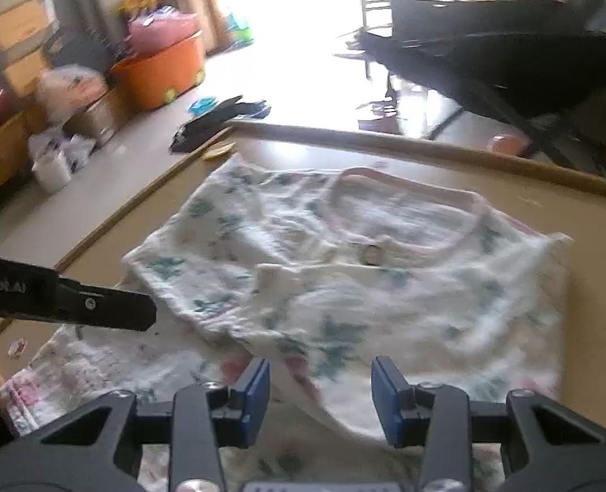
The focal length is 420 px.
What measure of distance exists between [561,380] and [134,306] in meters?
0.21

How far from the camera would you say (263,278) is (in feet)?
0.81

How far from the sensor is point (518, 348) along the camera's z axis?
0.619 ft

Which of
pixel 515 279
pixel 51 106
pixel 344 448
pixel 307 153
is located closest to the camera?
pixel 344 448

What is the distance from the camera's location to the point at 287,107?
1.73 meters

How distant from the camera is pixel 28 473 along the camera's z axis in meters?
0.05

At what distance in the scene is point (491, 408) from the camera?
0.268ft

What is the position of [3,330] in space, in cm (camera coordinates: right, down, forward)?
(-25.8, 6.8, 29.0)

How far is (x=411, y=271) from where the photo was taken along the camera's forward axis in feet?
0.78

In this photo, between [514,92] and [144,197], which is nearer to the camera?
[144,197]

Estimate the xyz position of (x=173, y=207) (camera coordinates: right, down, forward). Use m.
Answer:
(-0.118, -0.036, 0.372)

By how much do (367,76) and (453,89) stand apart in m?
1.24

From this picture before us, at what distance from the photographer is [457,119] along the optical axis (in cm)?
130.2

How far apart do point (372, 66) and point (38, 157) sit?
166.6 centimetres

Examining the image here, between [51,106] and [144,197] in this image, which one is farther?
[51,106]

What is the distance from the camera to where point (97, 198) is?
1484mm

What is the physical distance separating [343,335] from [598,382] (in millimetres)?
139

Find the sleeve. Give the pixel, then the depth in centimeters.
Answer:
(270, 279), 24.5 centimeters
